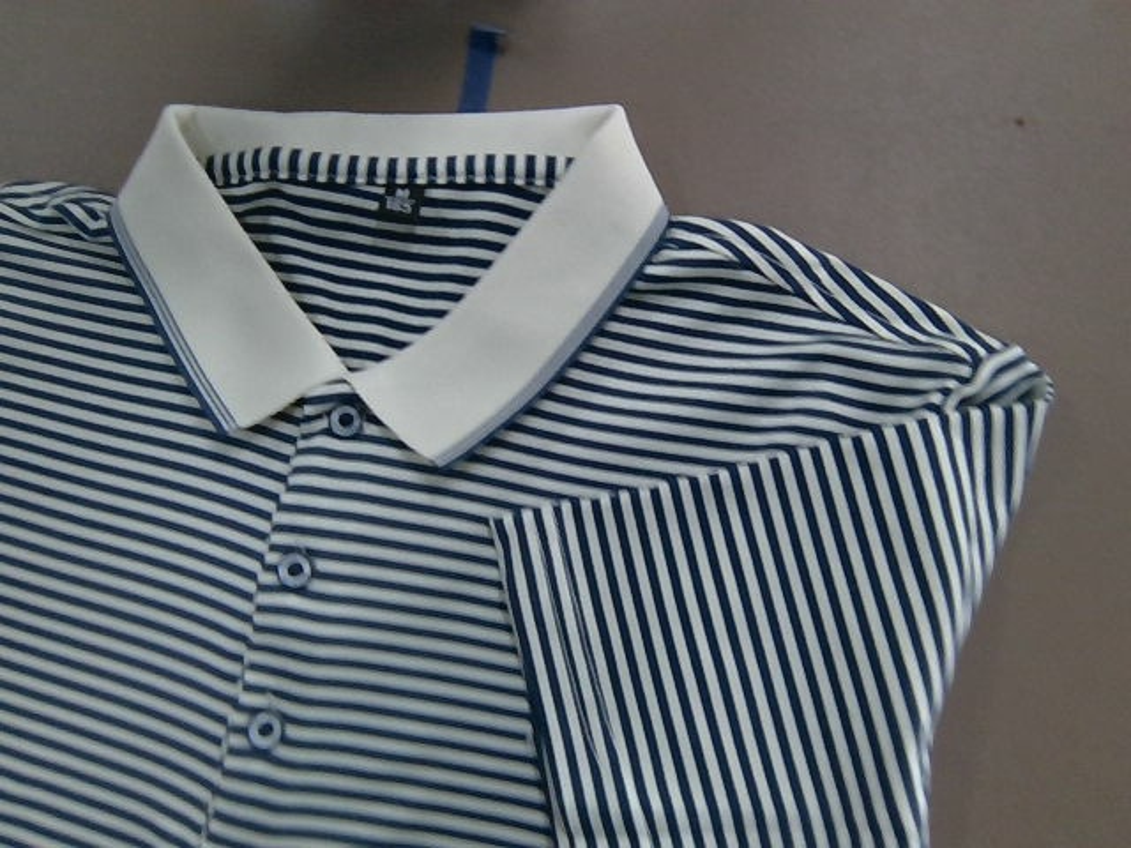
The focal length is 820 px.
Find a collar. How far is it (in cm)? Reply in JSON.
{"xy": [250, 352], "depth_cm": 27.0}
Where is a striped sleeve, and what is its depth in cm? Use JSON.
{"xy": [739, 635], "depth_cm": 24.3}
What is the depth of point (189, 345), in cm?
27.1
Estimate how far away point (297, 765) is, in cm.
24.6
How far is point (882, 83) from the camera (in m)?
0.281
